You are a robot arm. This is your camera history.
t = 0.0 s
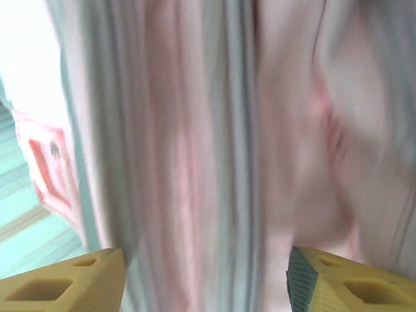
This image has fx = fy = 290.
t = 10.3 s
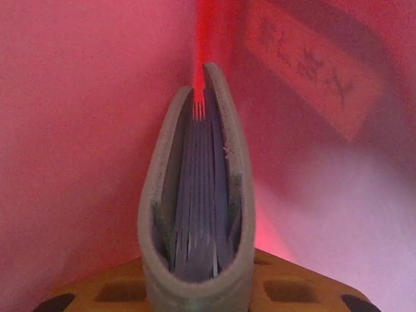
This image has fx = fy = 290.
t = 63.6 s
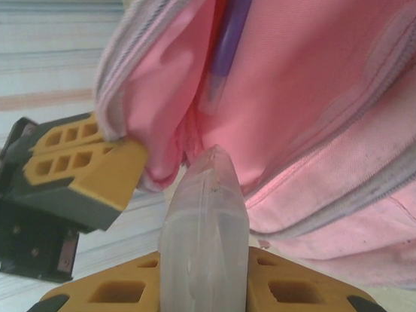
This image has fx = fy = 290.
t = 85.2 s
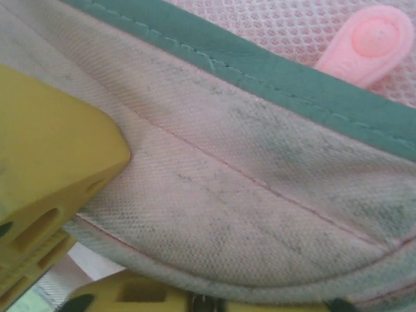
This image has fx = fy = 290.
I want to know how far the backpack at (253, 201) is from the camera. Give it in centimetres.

around 6.7 centimeters

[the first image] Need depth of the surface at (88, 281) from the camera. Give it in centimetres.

around 6.9 centimeters

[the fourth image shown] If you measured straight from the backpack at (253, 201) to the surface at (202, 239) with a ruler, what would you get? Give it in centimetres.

around 1.4 centimeters

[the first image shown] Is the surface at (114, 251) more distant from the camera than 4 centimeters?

yes

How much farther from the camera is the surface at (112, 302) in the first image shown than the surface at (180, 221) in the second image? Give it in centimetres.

2.2 centimeters

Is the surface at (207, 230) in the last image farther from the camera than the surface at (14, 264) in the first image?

no

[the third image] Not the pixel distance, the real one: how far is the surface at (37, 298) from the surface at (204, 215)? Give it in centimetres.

around 76.3 centimeters

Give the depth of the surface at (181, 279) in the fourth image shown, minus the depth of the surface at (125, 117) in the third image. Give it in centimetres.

-7.4 centimeters

